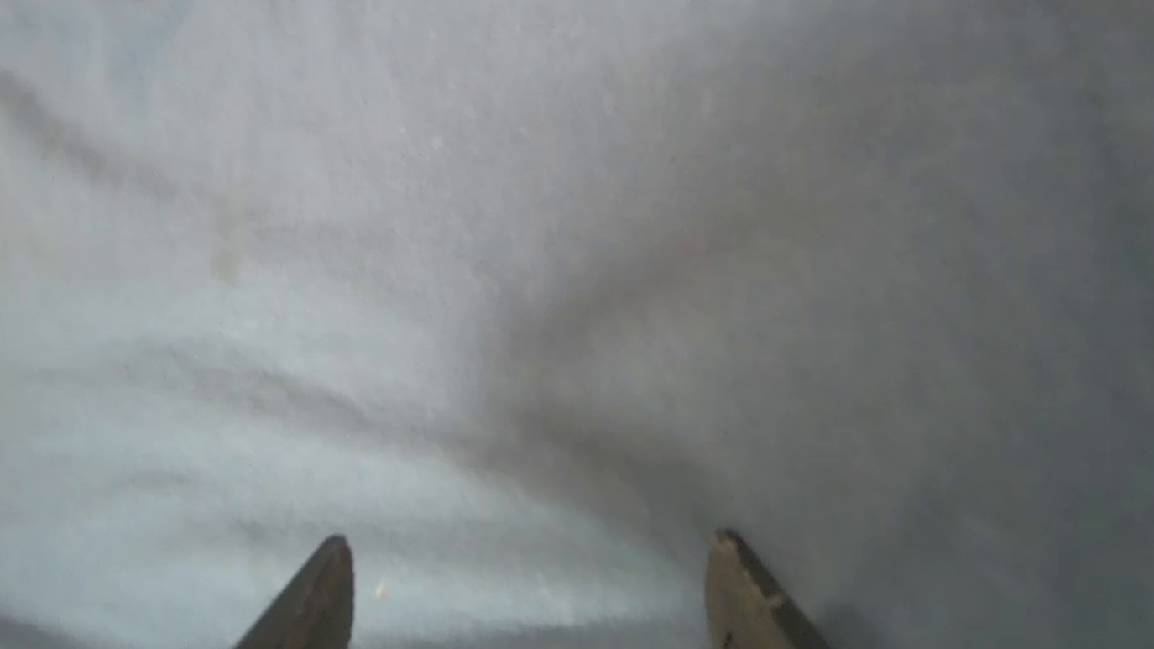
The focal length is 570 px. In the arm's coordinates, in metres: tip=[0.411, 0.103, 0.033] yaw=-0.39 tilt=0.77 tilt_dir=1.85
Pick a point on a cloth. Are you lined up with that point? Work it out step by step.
Cloth: at (535, 160)
Spot straight below the gripper: (575, 526)
Error right in the image ≈ -0.007 m
Error up in the image ≈ 0.069 m
Image right, in the arm's axes = (cos(yaw), sin(yaw)) = (cos(-0.39), sin(-0.39)) = (0.925, -0.380)
Image up, in the arm's axes = (-sin(yaw), cos(yaw)) = (0.380, 0.925)
Move = error right × image right + error up × image up = -0.007 × (0.925, -0.380) + 0.069 × (0.380, 0.925) = (0.020, 0.066) m
New position = tip + move = (0.411, 0.103) + (0.020, 0.066) = (0.431, 0.169) m
Distance to move = √(0.020² + 0.066²) = 0.069 m
Lined up (within 0.02 m)? 0.069 ≥ 0.02, so no
